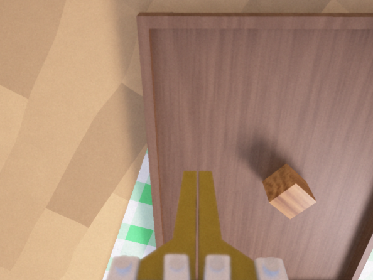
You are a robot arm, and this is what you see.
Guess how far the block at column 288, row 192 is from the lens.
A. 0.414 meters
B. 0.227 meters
B. 0.227 meters
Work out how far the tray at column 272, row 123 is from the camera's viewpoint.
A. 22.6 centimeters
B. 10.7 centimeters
A. 22.6 centimeters
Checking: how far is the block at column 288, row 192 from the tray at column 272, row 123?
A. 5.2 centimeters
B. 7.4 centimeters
A. 5.2 centimeters
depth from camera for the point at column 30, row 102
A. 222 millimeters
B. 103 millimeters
A. 222 millimeters
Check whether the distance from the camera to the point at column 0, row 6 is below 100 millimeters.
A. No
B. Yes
A. No
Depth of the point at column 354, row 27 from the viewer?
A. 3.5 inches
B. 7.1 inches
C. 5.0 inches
B. 7.1 inches
